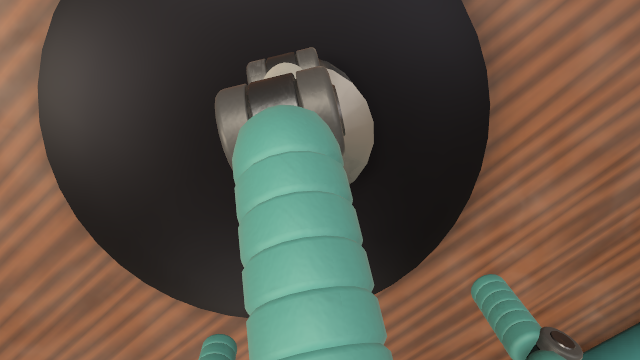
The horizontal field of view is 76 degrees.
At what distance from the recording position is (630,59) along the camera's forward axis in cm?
25.2

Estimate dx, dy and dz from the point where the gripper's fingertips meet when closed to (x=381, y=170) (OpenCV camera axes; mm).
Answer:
(30, -36, 68)

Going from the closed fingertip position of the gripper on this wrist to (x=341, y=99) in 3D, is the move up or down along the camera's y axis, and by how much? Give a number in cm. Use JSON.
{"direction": "up", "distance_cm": 6.7}

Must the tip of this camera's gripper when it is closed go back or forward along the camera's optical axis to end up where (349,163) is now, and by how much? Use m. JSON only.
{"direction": "forward", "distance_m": 0.024}

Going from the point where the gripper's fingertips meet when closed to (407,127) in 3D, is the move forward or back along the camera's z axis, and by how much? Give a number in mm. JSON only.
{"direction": "forward", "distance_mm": 58}

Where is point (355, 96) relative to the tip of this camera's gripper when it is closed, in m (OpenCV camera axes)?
(0.010, -0.069, 0.017)

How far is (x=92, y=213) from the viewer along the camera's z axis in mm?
247

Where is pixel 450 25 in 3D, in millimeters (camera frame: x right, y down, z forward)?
(69, -82, 217)

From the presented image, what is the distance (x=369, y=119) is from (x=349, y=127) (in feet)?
0.04

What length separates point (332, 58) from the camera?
0.703ft

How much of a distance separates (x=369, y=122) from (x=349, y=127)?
1.3 centimetres

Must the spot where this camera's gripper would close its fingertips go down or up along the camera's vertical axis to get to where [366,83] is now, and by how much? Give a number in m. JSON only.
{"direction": "up", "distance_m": 0.082}

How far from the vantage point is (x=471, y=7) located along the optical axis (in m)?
0.23

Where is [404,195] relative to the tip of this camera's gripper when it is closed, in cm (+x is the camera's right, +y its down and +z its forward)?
(4.5, -2.1, 7.5)

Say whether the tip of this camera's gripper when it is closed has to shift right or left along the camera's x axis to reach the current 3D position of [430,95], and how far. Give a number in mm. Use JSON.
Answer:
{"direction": "right", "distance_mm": 54}

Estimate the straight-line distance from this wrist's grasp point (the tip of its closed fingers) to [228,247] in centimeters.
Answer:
10.5

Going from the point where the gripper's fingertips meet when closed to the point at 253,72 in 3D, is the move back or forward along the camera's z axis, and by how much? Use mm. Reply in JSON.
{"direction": "back", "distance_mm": 74}

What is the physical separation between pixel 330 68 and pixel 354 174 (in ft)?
0.17

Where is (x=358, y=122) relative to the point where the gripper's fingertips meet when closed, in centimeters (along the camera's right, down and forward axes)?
(1.1, -5.7, 1.9)

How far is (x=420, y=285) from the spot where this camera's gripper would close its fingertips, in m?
0.16
